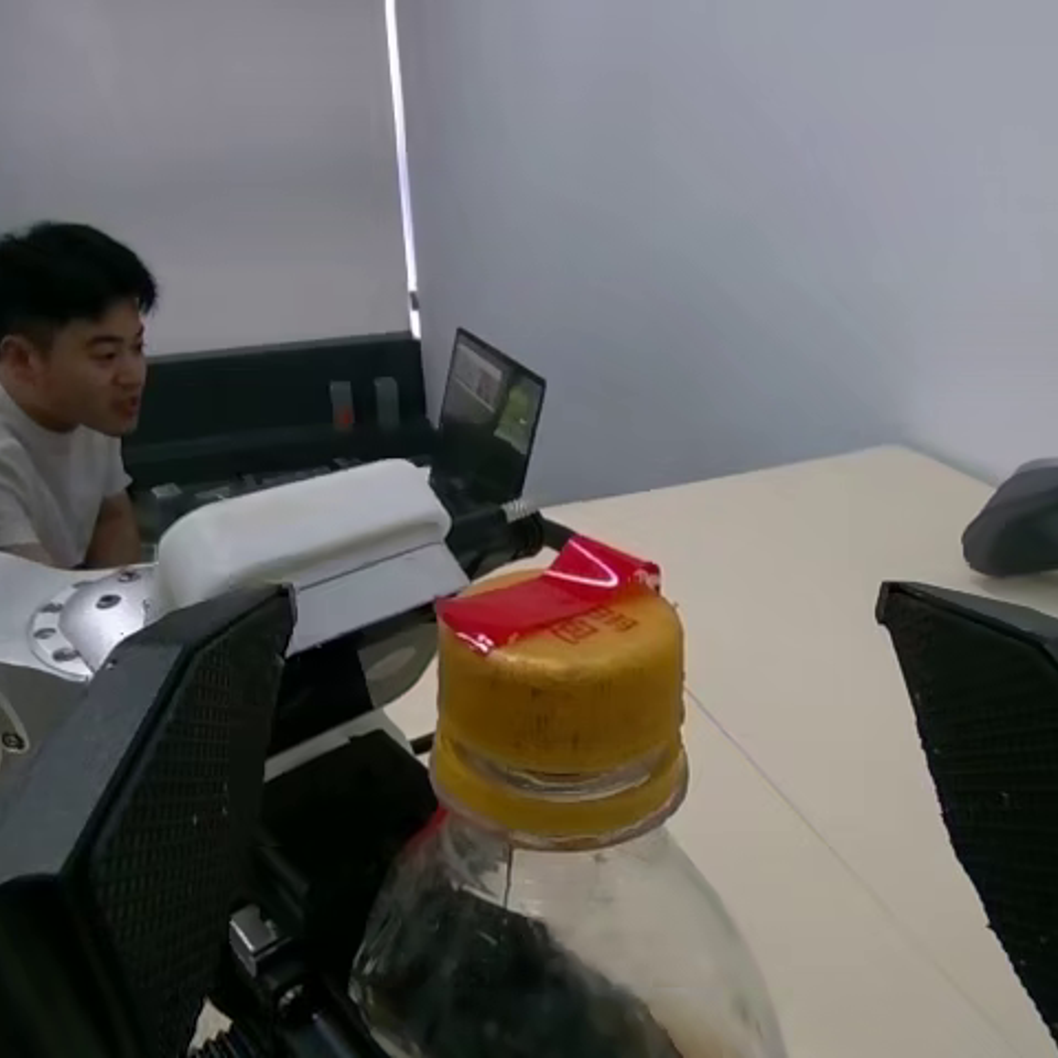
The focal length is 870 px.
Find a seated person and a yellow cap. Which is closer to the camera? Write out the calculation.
Seated person: at (36, 422), depth ≈ 98.4 cm
Yellow cap: at (558, 702), depth ≈ 9.0 cm
Comparison: 9.0 < 98.4
Closer to the camera: yellow cap
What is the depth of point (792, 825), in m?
0.393
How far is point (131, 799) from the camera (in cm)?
6.2
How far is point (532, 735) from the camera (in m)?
0.092
